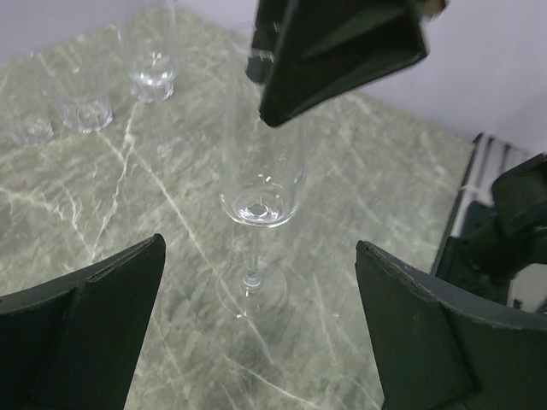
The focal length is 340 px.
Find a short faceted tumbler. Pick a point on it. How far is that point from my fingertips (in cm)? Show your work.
Where the fingertips would meet: pixel (259, 247), depth ≈ 14.9 cm
Short faceted tumbler: pixel (73, 77), depth ≈ 53.3 cm
Ahead = object depth - fingertip depth = 53.3 - 14.9 = 38.4 cm
Right of the fingertips ≈ -31.5 cm
Down from the fingertips ≈ -22.7 cm
Distance = √(ahead² + right² + down²) = √(38.4² + (-31.5)² + (-22.7)²) = 54.6 cm
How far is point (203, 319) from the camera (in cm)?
33.2
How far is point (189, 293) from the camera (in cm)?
34.6
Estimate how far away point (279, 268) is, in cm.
37.9
